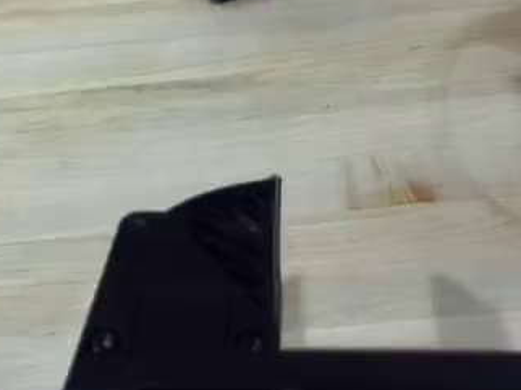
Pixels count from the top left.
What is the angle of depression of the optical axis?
72°
